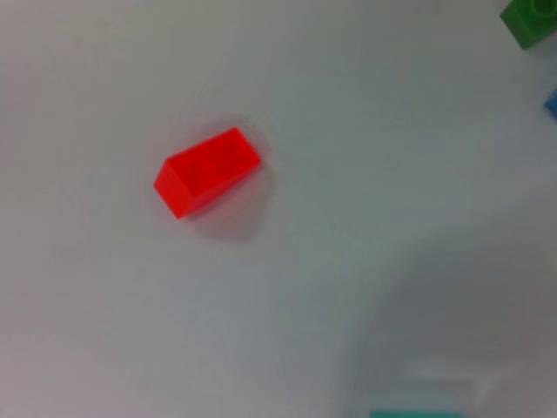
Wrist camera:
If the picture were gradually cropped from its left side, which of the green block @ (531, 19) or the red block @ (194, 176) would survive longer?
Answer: The green block
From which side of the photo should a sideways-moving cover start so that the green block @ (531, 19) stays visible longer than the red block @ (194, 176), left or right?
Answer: Left
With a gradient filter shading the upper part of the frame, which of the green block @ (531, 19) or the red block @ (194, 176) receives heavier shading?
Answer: The green block
